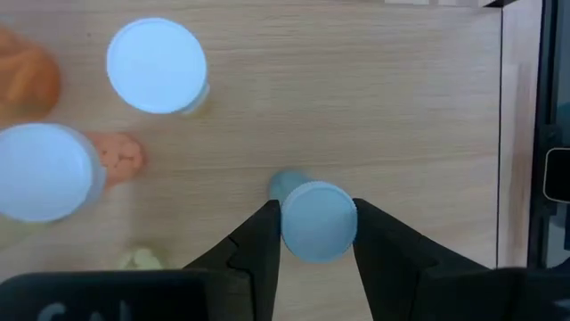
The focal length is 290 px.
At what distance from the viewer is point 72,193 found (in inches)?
2.95

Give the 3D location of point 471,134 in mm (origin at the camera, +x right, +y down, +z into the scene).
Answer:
(111, -18, 172)

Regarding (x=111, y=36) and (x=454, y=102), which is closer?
(x=111, y=36)

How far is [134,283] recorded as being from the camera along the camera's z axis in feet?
0.115

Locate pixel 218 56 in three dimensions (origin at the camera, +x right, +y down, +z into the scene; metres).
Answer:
(-0.033, -0.051, 0.139)

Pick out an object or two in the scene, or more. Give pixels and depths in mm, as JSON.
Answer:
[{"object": "small teal bottle", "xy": [318, 221], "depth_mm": 94}, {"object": "orange bottle", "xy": [49, 172], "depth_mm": 73}, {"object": "white-capped bottle", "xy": [158, 66], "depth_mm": 76}]

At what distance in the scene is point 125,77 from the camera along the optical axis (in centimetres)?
7.5

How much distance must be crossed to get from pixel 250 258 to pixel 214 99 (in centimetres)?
9.6

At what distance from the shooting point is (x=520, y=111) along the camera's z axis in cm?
23.5

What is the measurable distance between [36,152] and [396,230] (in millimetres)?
96

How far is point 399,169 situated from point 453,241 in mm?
61

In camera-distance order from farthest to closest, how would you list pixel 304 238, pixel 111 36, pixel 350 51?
pixel 350 51, pixel 111 36, pixel 304 238

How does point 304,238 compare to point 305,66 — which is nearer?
point 304,238

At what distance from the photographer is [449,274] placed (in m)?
0.056

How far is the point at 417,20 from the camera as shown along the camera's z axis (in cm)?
15.9

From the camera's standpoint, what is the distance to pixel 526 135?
0.239 meters

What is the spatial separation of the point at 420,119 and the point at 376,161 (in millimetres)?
36

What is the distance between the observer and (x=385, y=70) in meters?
0.157
